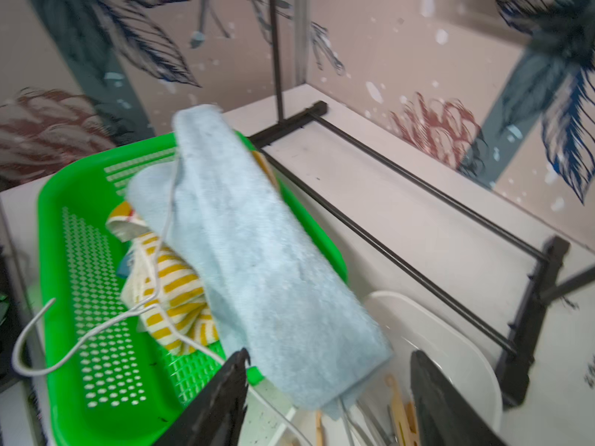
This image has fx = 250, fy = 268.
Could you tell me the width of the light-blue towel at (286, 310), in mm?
About 130 millimeters.
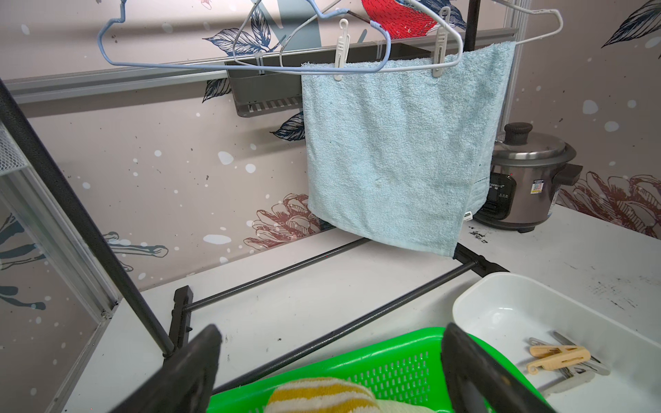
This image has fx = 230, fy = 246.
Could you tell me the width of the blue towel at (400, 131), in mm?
About 302 millimeters.
